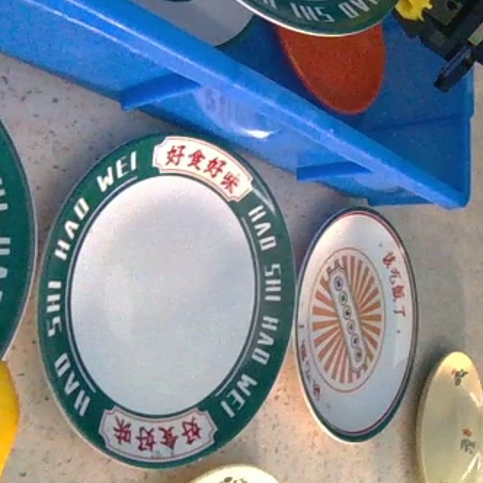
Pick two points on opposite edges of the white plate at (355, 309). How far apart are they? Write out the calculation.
True size ≈ 17.6 cm
Edge pixels: (356, 208), (356, 440)
Apparent size = 440 − 208 = 232 px
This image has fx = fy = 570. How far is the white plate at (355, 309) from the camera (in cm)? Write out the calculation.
Distance from the camera = focal length × true size ÷ apparent size = 570 × 17.6 ÷ 232 = 43.2 cm
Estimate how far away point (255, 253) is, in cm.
37.1
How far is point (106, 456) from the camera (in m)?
0.264
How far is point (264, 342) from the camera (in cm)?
36.4
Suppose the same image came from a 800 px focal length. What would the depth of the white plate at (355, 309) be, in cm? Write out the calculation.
Distance from the camera = focal length × true size ÷ apparent size = 800 × 17.6 ÷ 232 = 60.7 cm
